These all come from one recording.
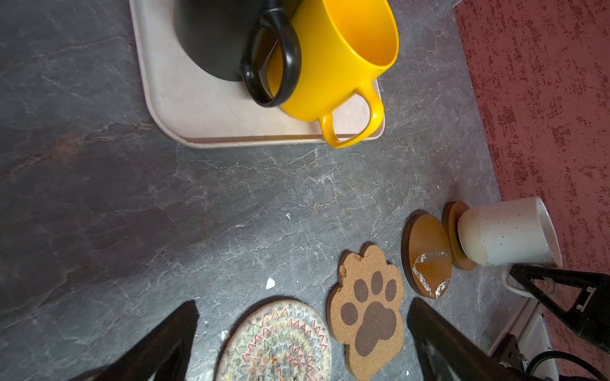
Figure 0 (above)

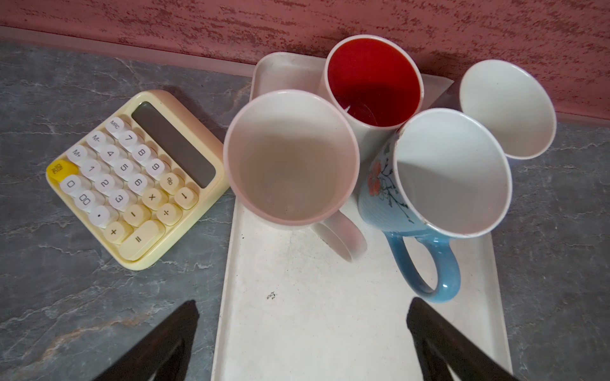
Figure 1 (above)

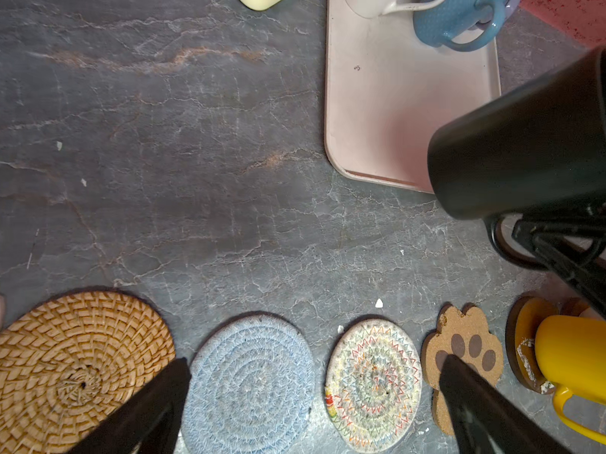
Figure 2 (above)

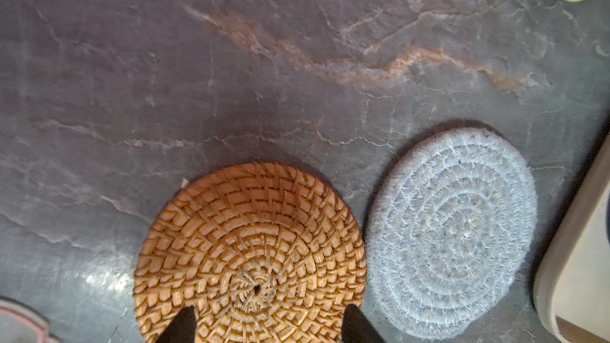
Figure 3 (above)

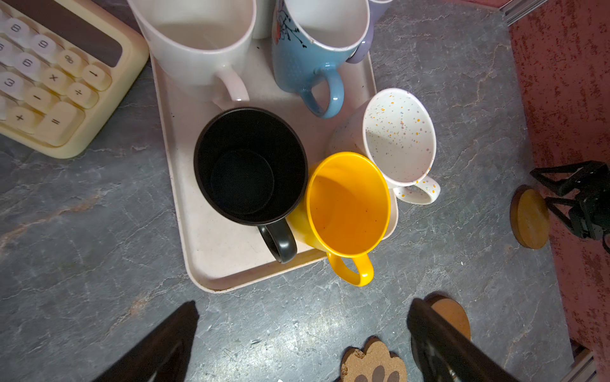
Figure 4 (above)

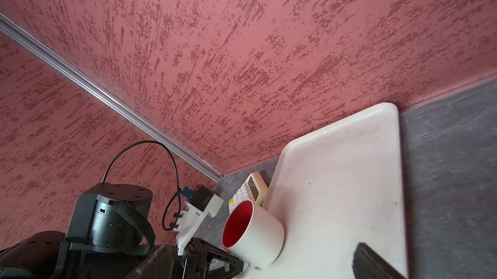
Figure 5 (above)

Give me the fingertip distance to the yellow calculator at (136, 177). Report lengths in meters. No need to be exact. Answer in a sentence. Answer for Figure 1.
It's 0.19 metres.
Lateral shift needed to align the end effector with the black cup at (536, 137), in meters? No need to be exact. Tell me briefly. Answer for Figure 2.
0.14 metres right, approximately.
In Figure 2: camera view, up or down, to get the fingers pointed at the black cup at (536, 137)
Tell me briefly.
Looks like up.
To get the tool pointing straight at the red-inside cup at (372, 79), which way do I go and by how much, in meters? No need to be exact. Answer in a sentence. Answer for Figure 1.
Shift it 0.07 metres right and 0.08 metres up.
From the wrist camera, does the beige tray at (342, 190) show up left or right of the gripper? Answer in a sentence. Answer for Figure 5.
For the beige tray at (342, 190), it's right.
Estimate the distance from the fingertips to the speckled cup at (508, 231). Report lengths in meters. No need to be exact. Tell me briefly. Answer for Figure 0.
roughly 0.34 metres
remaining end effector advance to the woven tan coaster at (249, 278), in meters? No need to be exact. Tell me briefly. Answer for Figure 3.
Something like 0.03 metres.
